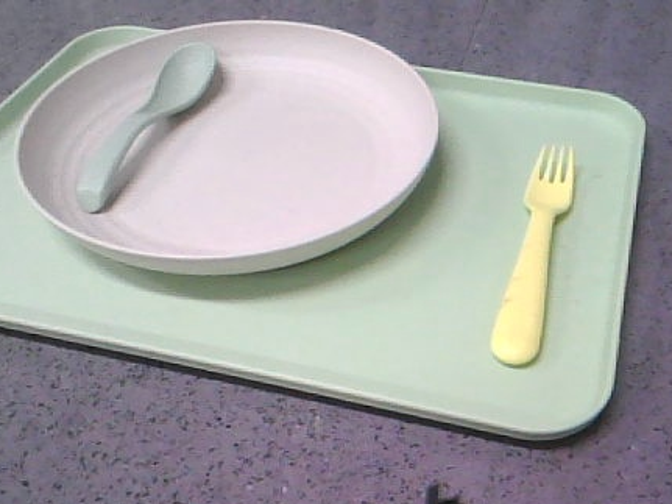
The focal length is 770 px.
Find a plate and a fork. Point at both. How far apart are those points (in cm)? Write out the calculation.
Plate: pixel (289, 156), depth ≈ 44.4 cm
Fork: pixel (530, 258), depth ≈ 38.1 cm
Offset across the image ≈ 14.6 cm
Depth offset = 44.4 - 38.1 = 6.3 cm
Straight-line distance = √(offset across the image² + depth offset²) = √(14.6² + 6.3²) = 15.9 cm
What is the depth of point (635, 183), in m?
0.419
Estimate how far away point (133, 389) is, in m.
0.339
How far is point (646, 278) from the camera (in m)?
0.386
